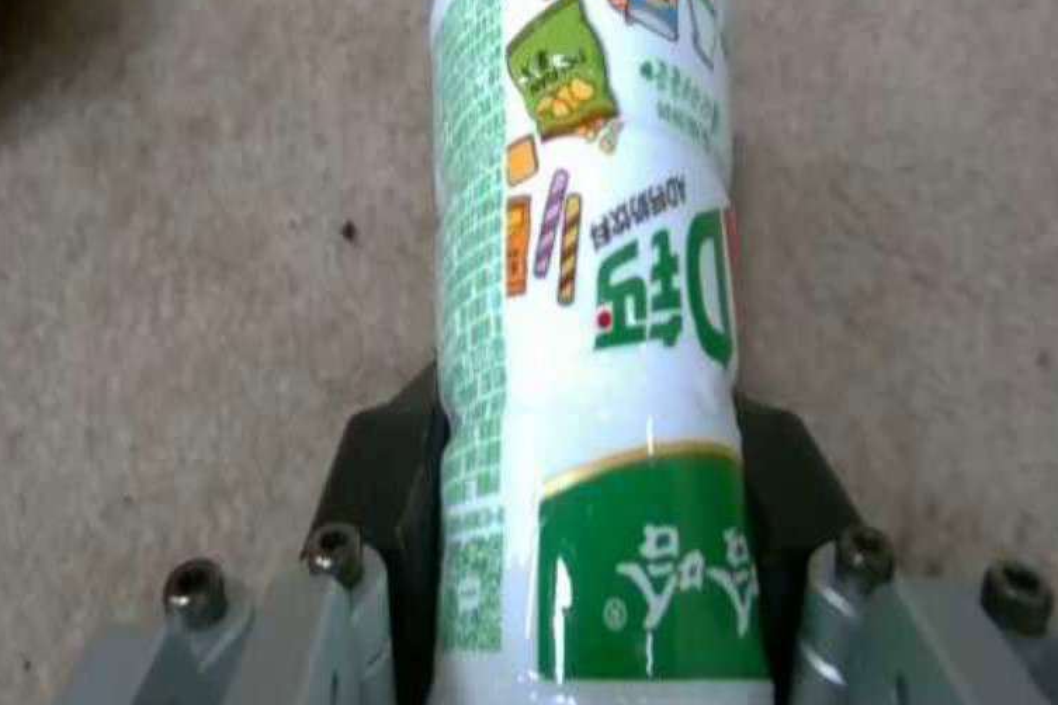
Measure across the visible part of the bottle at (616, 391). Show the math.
True span ~ 4.4 cm
Edge pixels: (441, 391), (734, 391)
Span in the image = 734 - 441 = 293 px
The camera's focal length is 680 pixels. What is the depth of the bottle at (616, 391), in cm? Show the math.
Distance from the camera = focal length * true span / span in the image = 680 * 4.4 / 293 = 10.2 cm
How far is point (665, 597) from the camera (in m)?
0.086
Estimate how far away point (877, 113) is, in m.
0.147
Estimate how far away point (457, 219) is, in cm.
10.8
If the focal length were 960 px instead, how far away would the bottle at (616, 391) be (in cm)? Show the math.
Distance from the camera = focal length * true span / span in the image = 960 * 4.4 / 293 = 14.4 cm
